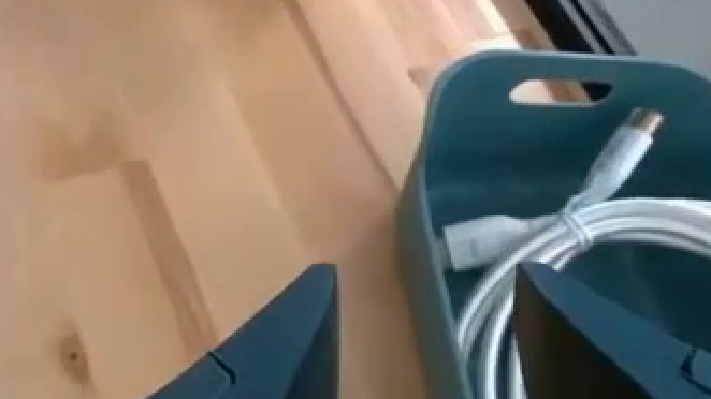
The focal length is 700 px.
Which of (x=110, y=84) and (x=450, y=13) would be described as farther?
(x=450, y=13)

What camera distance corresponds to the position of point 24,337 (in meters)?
0.237

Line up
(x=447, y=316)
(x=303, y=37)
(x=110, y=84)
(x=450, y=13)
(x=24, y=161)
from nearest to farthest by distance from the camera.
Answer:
(x=447, y=316) < (x=24, y=161) < (x=110, y=84) < (x=303, y=37) < (x=450, y=13)

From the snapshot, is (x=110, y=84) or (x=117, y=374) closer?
(x=117, y=374)

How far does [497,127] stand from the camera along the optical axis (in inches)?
11.37

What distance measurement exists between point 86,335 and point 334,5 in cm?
19.5

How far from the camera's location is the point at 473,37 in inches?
14.43

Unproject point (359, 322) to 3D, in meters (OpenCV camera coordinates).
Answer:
(0.002, 0.048, 0.274)

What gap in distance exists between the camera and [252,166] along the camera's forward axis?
0.293m

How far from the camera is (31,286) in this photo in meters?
0.246

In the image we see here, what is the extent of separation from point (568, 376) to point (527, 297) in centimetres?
1.8

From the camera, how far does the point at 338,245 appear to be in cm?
28.7

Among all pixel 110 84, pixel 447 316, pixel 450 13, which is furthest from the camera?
pixel 450 13

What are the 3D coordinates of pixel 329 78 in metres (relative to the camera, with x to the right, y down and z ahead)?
(-0.012, -0.057, 0.326)

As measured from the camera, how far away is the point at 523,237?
271 mm

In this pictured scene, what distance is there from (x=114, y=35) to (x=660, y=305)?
263 millimetres

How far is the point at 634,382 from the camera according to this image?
0.239ft

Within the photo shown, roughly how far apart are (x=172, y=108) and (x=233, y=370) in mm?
238

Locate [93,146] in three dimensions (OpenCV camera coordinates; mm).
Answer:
(-102, -21, 276)

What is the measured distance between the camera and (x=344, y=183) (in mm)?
302

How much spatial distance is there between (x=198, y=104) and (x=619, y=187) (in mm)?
187

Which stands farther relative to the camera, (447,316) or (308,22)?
(308,22)

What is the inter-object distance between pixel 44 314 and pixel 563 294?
0.201 meters
